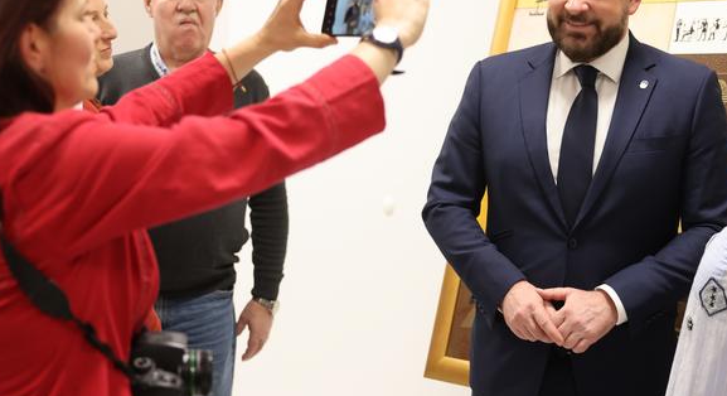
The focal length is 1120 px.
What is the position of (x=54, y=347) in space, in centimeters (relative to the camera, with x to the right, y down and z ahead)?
(-38, 18, 141)

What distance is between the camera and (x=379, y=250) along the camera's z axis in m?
4.41

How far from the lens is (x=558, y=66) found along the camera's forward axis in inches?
102

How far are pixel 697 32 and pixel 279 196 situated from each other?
1.27 m

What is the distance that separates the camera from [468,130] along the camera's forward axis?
2633mm

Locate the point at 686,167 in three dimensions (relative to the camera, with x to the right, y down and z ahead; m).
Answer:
(0.72, -0.07, 2.45)

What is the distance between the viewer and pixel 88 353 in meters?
1.44

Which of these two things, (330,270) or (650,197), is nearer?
(650,197)

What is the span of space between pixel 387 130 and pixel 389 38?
2.90 meters

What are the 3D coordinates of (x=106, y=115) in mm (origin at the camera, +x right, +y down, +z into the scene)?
(-377, -122, 1666)

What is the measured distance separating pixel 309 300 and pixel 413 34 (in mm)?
3264

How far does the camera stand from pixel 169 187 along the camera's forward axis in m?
1.34

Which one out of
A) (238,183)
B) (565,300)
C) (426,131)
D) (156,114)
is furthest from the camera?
(426,131)

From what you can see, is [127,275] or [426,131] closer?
[127,275]

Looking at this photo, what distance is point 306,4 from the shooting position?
413 centimetres

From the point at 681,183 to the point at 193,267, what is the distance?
125cm

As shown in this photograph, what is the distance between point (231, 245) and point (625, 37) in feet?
3.87

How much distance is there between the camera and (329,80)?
143cm

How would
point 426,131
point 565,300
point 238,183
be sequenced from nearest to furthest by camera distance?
point 238,183, point 565,300, point 426,131

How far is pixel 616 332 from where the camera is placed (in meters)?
2.43

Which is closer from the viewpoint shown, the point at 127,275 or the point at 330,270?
the point at 127,275

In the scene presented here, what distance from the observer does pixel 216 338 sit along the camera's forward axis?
119 inches

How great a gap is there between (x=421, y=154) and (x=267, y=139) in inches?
114
